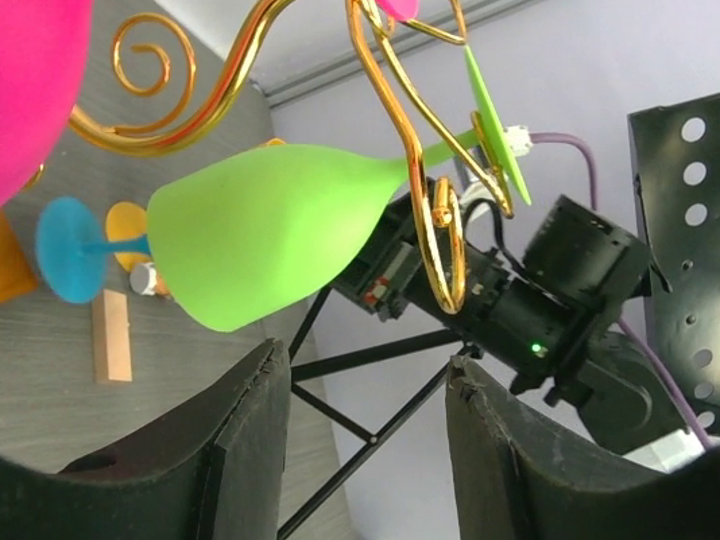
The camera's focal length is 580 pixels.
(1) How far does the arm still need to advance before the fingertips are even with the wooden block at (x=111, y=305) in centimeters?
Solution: about 21.6cm
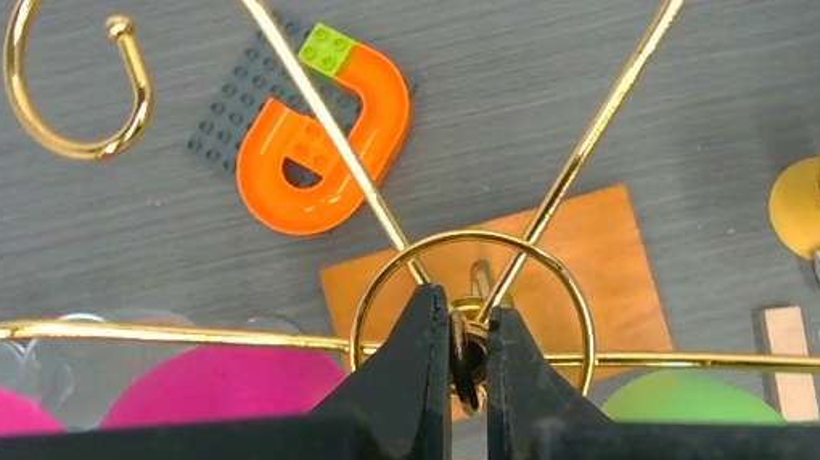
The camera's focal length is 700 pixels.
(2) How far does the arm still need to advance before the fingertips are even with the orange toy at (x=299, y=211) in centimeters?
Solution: about 23.7cm
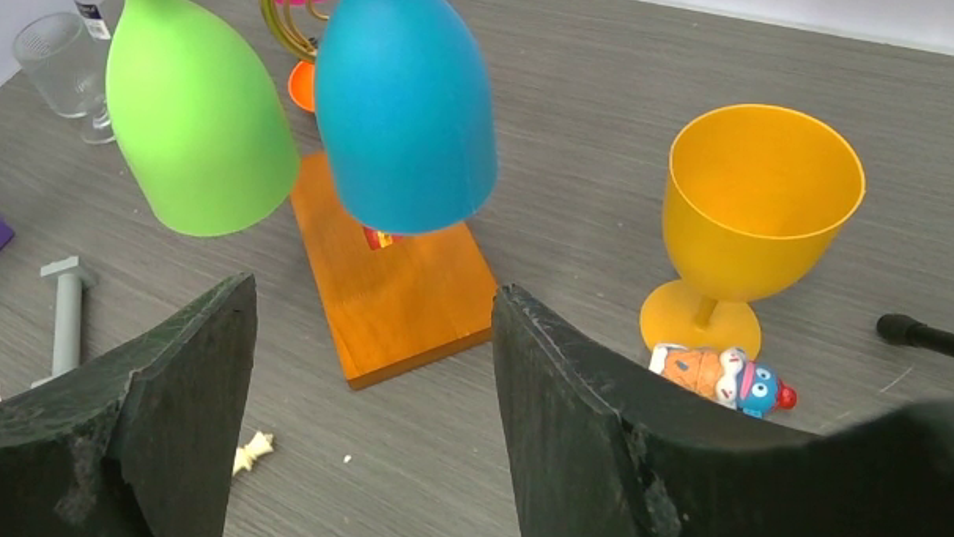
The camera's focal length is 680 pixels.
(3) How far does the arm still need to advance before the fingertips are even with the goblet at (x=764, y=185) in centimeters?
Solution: about 16.7cm
